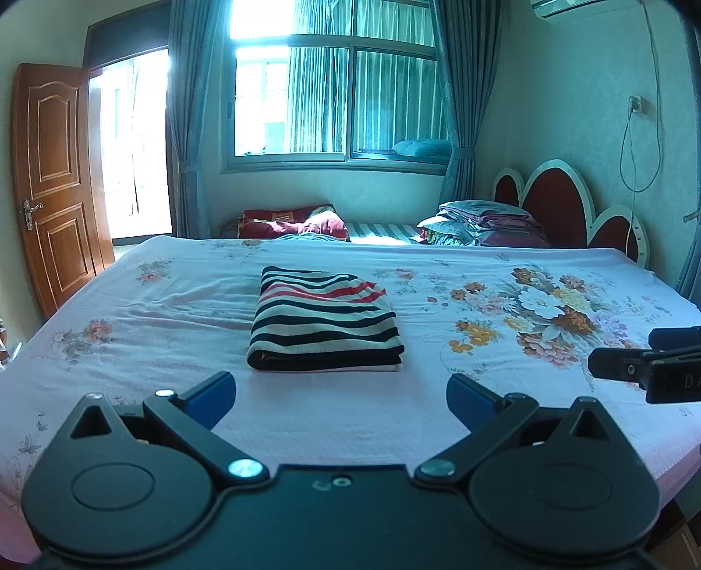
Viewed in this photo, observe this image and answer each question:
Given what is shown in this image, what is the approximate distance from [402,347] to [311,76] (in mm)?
2230

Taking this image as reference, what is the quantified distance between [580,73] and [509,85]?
755 millimetres

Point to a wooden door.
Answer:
[57, 176]

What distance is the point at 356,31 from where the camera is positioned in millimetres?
1778

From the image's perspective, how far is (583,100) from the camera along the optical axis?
48.61 inches

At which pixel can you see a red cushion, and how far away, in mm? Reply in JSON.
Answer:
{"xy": [289, 222], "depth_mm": 1960}

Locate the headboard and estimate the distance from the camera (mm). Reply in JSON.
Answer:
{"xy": [565, 206], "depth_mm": 1501}

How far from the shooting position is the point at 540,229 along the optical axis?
1.480 metres

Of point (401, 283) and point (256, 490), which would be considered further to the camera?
point (401, 283)

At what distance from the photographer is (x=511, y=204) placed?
205.8 cm

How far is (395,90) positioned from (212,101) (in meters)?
1.310

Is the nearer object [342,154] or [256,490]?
[256,490]

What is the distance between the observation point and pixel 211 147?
195.2 centimetres

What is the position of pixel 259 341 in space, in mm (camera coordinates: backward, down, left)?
(-441, 61, 116)

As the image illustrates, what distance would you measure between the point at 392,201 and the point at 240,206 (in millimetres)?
1084

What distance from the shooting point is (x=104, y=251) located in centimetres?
220.3

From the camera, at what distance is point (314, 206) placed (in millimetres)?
2167

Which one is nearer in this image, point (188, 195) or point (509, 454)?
point (509, 454)

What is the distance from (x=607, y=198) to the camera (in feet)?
4.053

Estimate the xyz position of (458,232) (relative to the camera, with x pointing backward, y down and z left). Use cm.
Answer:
(-156.6, -32.9, -58.4)
